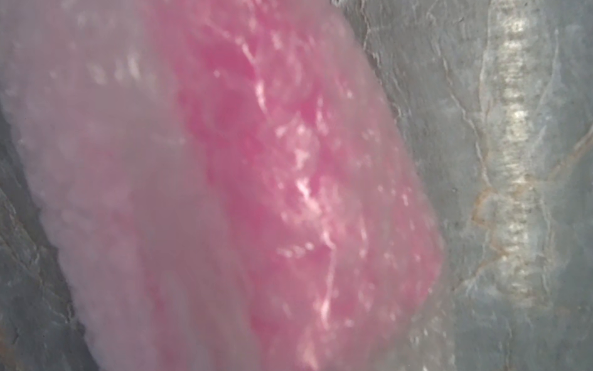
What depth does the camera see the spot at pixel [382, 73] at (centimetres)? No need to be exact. 15
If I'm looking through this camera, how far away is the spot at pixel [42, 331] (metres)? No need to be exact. 0.18
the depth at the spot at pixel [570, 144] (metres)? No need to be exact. 0.14
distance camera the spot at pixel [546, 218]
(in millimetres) 150
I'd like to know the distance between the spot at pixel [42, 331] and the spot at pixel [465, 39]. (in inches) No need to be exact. 8
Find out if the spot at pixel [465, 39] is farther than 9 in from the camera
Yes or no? no
